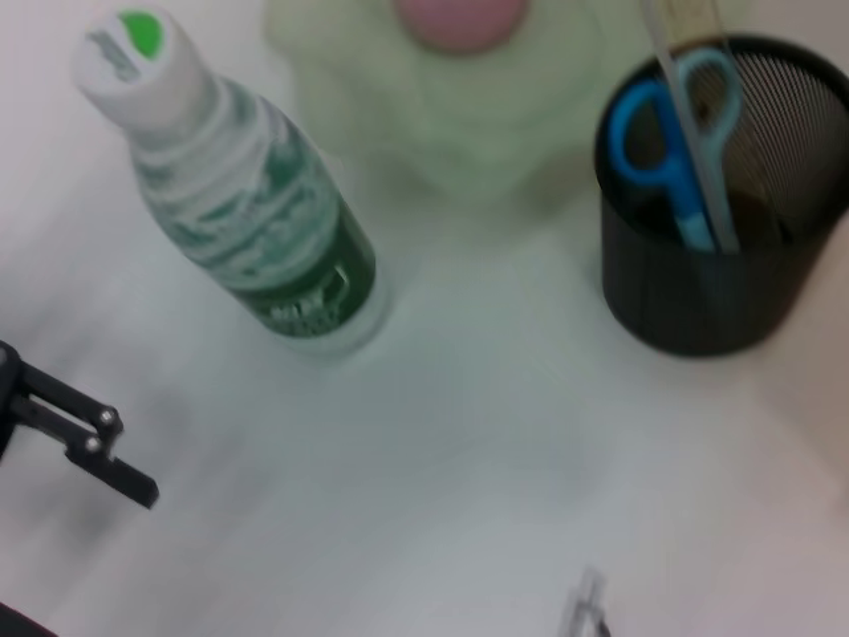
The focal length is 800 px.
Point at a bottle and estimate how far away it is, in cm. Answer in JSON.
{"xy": [246, 219], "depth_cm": 26.5}
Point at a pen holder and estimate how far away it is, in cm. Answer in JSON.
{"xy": [723, 266], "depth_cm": 25.5}
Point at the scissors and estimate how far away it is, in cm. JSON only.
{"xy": [663, 140], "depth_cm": 28.0}
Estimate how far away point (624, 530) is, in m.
0.312
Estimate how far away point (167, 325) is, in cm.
38.9
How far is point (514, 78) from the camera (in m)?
0.386
